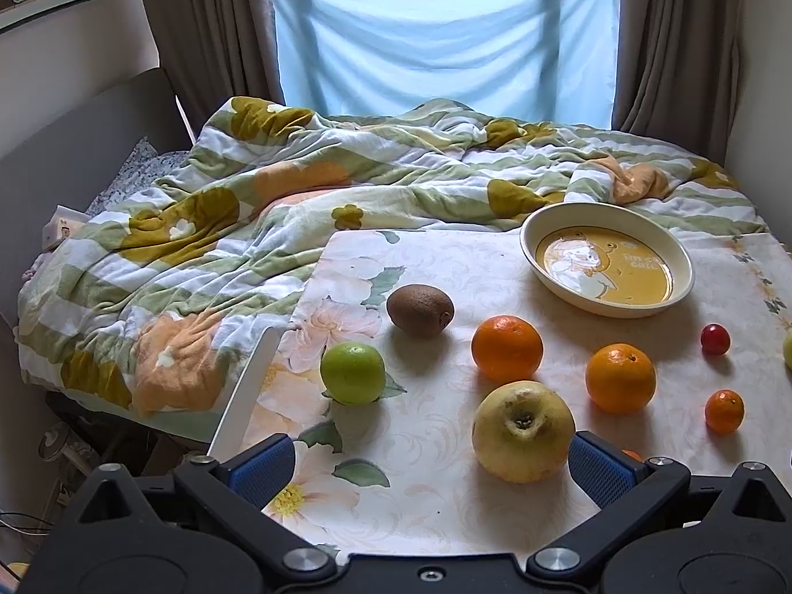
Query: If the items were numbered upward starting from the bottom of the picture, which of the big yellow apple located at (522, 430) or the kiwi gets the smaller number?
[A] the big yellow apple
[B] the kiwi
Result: A
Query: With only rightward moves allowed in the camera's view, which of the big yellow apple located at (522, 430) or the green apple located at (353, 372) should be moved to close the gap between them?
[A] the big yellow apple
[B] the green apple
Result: B
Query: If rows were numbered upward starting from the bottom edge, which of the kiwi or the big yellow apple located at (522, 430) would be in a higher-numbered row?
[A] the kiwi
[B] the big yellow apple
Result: A
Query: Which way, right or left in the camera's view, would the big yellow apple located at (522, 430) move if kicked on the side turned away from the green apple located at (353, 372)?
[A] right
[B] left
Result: B
